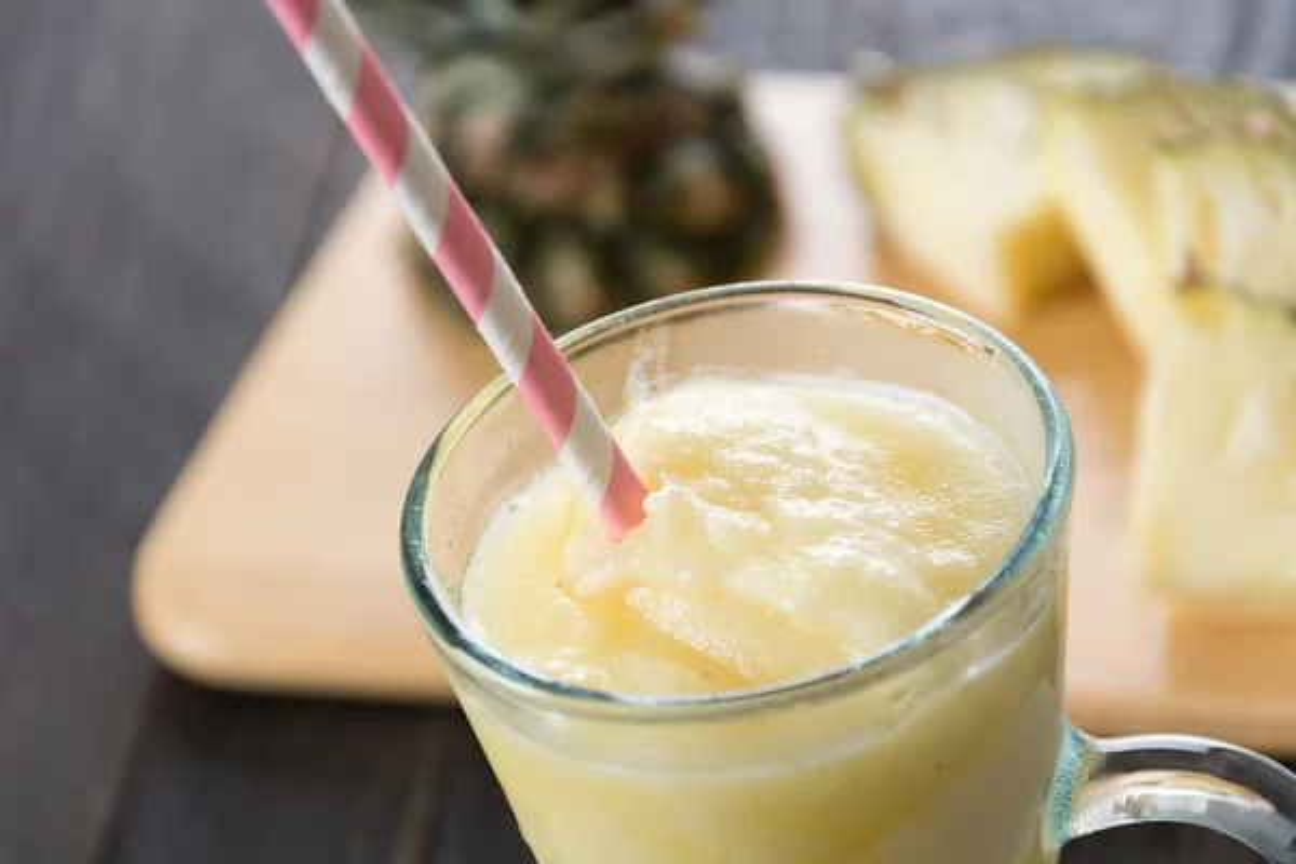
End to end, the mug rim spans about 0.080m.
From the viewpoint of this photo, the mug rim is 0.292m away.
